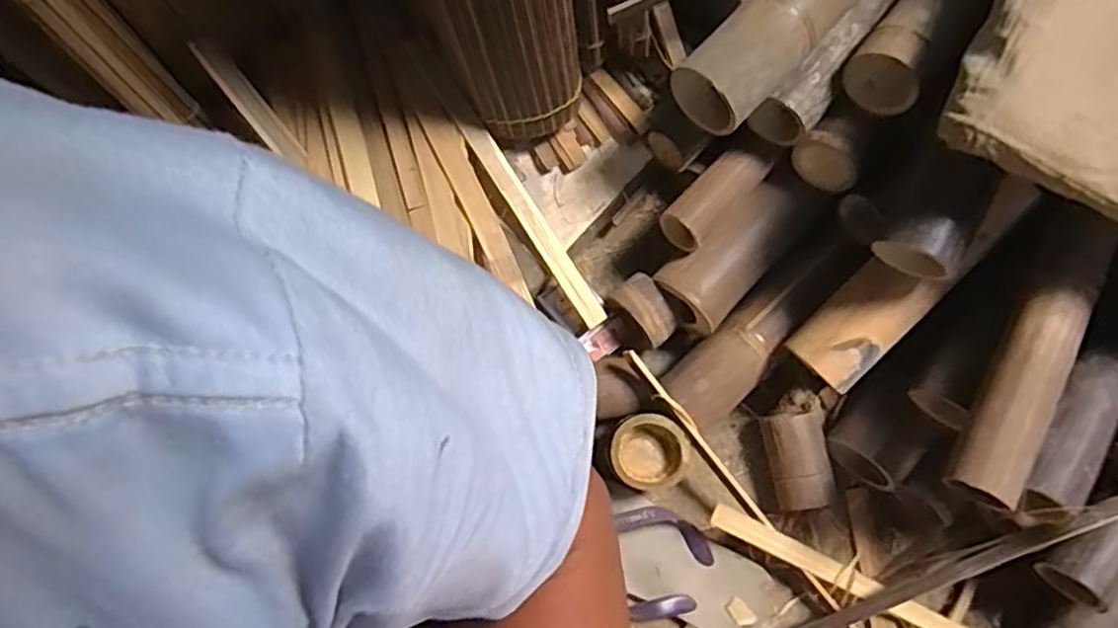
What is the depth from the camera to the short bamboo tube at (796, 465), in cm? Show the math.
Edge pixels: (790, 412), (806, 510)
Actual size across the line of sight: about 10.2 cm
Size in the image = sqrt((806 - 790)^2 + (510 - 412)^2) = 99 px
Focal length: about 670 px
Distance from the camera = focal length * actual size / size in the image = 670 * 10.2 / 99 = 69.0 cm
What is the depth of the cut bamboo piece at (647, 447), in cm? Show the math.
Edge pixels: (604, 454), (691, 454)
Actual size across the line of sight: about 8.8 cm
Size in the image = 691 - 604 = 87 px
Distance from the camera = focal length * actual size / size in the image = 670 * 8.8 / 87 = 67.8 cm
